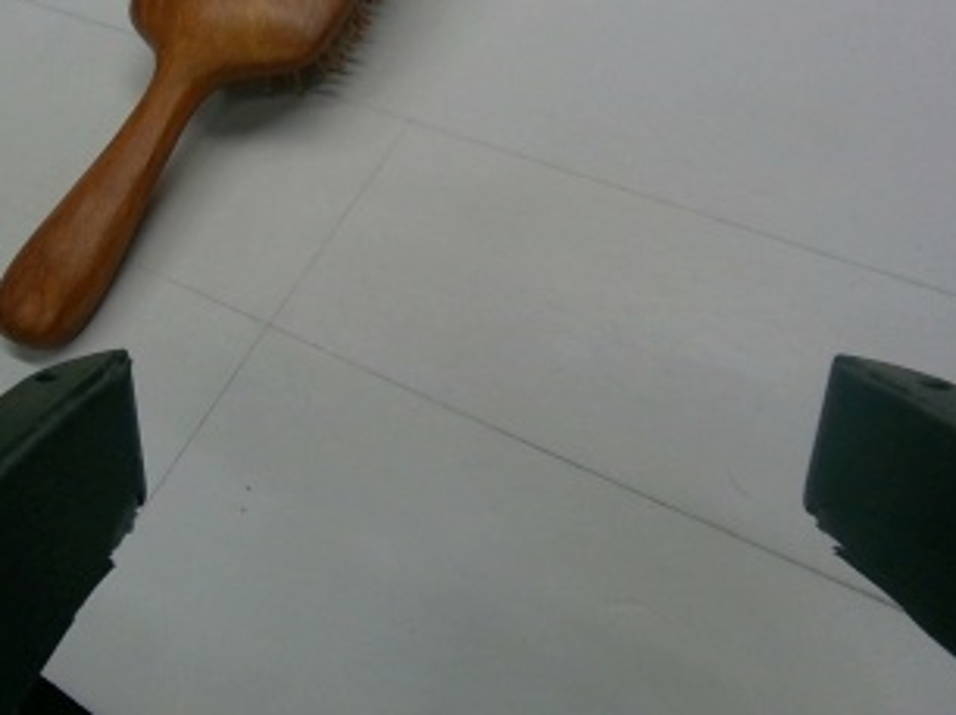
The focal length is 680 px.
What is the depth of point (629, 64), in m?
0.247
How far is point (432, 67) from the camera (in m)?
0.256
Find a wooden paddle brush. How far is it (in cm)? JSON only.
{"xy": [235, 23], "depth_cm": 22.2}
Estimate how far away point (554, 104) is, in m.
0.242
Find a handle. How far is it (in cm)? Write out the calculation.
Location: (60, 270)
Endpoints: (20, 341), (181, 73)
Apparent size = √((181 − 20)² + (341 − 73)²) = 313 px
True size ≈ 10.0 cm
Distance from the camera = focal length × true size / apparent size = 680 × 10.0 / 313 = 21.7 cm
